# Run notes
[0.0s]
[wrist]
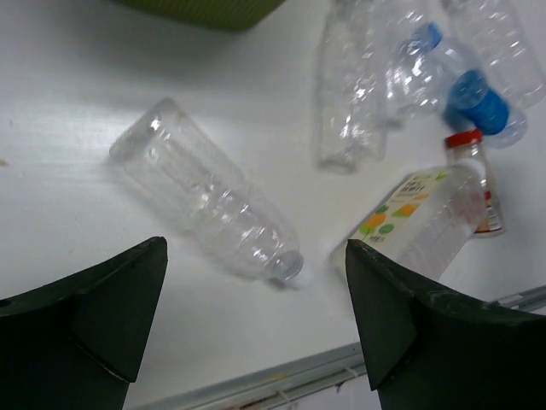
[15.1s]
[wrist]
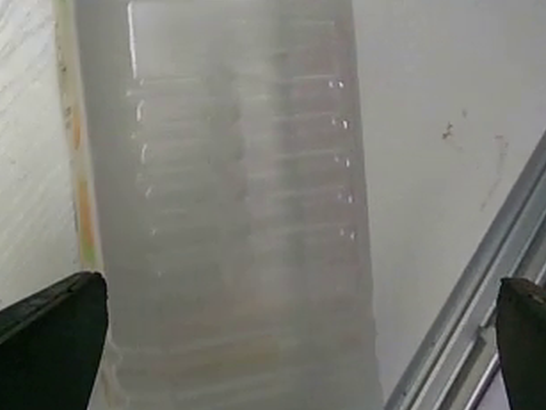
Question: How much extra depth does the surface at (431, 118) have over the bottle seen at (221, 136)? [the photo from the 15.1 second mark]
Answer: The gap is 0.109 meters.

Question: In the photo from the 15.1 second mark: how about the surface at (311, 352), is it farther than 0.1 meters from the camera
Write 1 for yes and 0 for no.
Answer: 1

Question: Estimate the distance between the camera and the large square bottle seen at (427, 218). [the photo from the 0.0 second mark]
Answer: It's 0.346 meters away.

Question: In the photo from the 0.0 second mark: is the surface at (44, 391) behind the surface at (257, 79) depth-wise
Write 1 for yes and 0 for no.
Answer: 0

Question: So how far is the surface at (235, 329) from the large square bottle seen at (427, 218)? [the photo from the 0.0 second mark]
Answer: Straight line: 0.226 meters.

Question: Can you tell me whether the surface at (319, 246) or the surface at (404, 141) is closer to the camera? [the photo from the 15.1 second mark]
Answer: The surface at (319, 246) is nearer the lens.

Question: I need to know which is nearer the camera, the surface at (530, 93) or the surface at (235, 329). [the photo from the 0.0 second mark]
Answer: The surface at (235, 329) is closer.

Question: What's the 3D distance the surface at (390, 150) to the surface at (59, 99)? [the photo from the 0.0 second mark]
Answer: approx 0.362 meters

